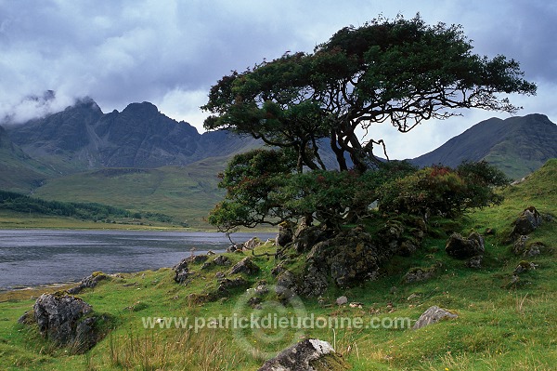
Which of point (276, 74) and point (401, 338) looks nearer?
point (401, 338)

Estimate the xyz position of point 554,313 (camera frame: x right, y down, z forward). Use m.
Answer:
(11.42, 5.30, 15.66)

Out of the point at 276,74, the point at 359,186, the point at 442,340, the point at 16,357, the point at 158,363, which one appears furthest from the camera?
the point at 276,74

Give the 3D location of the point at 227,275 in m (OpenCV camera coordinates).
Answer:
(-4.52, 8.04, 33.84)

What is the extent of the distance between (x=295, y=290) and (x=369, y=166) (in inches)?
501

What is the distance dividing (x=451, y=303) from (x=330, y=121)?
17.7 meters

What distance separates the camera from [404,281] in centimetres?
2716

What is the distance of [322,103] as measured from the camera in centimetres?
3197

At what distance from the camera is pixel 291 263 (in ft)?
105

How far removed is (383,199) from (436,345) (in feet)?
41.4

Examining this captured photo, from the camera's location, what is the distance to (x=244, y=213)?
104 ft

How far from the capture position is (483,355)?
12422mm

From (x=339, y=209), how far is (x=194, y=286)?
14753 mm

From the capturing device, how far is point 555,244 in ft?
90.5

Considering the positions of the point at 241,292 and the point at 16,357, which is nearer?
the point at 16,357

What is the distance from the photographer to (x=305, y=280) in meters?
29.0

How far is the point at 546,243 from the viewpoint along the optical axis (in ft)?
91.2

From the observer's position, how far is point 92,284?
138 feet

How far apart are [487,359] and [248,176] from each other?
82.4 feet

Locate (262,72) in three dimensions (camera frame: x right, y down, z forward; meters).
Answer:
(-1.44, -10.01, 33.50)

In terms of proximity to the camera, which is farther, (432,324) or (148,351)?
(432,324)

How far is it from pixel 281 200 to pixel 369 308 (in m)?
10.0

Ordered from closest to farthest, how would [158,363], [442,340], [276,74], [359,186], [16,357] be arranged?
[158,363] → [442,340] → [16,357] → [359,186] → [276,74]
